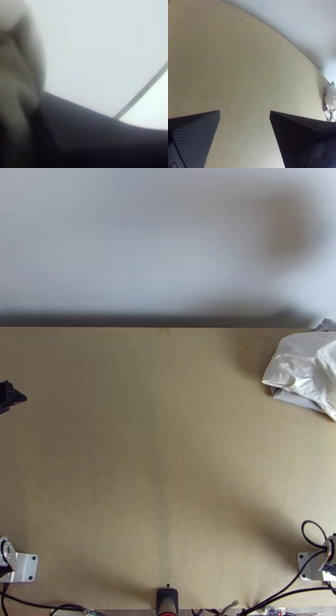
Tell me how far into the scene the spot at pixel (x=56, y=58) sits, measured from the camera. Answer in cm.
Approx. 47.5 cm.
Find out if the spot at pixel (x=149, y=74) is farther than 30 cm from the camera
Yes.
What's the distance from my viewpoint to the spot at pixel (x=140, y=14)? Answer in cm.
Approx. 49.6 cm.
please estimate depth for the spot at pixel (x=128, y=71)
Answer in cm.
Approx. 56.9 cm.
Measured from the camera, is the spot at pixel (x=100, y=27) farther than the spot at pixel (x=160, y=50)?
No.
what depth is the spot at pixel (x=140, y=38) at
Answer in cm.
Approx. 53.1 cm.
